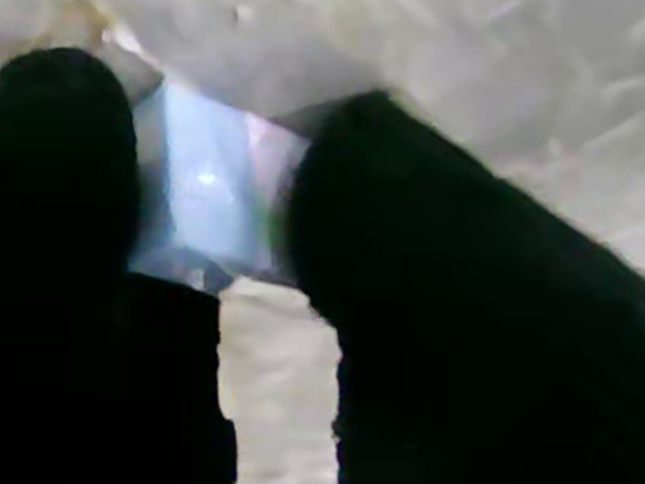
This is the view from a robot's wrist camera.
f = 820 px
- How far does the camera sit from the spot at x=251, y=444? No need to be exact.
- 0.24 m.
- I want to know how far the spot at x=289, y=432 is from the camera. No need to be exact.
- 0.23 m.
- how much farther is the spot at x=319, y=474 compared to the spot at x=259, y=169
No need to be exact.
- 0.18 m.
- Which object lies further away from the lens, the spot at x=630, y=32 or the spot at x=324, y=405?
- The spot at x=324, y=405.
